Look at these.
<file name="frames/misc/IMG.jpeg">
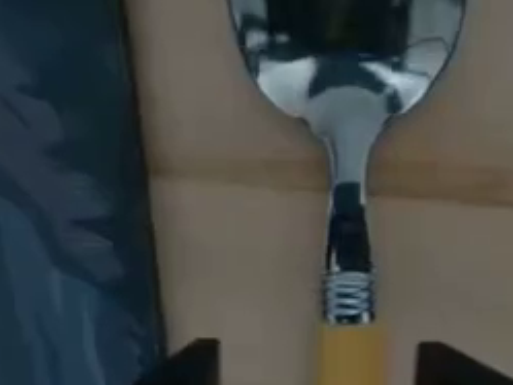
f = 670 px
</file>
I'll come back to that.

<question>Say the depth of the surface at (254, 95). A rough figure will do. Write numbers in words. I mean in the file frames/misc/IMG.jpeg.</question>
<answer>fourteen centimetres</answer>
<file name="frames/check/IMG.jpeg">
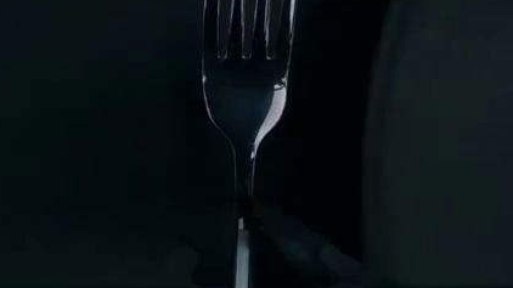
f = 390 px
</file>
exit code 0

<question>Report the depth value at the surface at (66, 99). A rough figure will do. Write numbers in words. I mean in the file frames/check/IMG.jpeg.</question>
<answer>eleven centimetres</answer>
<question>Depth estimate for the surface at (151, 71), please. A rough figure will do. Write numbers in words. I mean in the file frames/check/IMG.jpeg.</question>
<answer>eleven centimetres</answer>
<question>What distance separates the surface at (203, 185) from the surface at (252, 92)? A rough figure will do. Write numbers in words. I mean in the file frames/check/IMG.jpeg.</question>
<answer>three centimetres</answer>
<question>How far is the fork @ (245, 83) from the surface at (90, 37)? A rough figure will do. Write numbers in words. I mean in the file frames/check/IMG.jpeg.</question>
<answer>five centimetres</answer>
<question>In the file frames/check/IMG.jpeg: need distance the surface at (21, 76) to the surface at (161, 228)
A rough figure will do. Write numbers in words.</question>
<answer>six centimetres</answer>
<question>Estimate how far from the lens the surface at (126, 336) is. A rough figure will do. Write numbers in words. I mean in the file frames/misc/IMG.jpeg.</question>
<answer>fifteen centimetres</answer>
